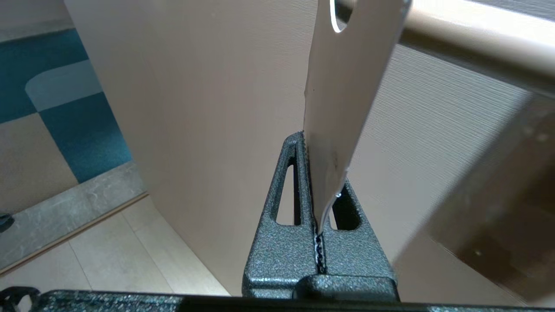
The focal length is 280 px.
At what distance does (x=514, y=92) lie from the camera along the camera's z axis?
0.135 meters

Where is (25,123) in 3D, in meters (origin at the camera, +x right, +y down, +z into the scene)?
(-1.396, -0.201, 1.536)

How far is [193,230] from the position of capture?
0.869m

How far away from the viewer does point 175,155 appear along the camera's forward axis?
617 millimetres

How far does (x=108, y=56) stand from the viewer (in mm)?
617

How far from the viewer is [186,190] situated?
0.697m

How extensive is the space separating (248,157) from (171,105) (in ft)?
0.672

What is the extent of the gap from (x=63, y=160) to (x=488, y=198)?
1.671 metres

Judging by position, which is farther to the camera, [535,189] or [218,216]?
[218,216]

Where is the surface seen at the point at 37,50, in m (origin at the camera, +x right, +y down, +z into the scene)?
(-1.799, -0.813, 2.074)

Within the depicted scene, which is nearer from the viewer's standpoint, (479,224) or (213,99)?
(479,224)

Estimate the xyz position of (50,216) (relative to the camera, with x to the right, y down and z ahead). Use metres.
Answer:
(-0.919, 0.233, 1.122)

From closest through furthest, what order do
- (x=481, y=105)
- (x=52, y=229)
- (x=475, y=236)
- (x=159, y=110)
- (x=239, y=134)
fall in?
(x=481, y=105)
(x=475, y=236)
(x=239, y=134)
(x=159, y=110)
(x=52, y=229)

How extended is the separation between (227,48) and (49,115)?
1830 millimetres

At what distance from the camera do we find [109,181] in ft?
4.117

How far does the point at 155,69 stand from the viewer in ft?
1.511

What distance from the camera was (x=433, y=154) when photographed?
0.183m

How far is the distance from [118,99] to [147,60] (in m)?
0.345

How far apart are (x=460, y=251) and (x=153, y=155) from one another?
2.495 ft

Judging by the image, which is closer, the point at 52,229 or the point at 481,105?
the point at 481,105

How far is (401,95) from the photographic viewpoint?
0.178 metres

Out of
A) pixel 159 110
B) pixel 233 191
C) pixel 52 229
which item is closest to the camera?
pixel 233 191

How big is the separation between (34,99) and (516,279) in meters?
2.277
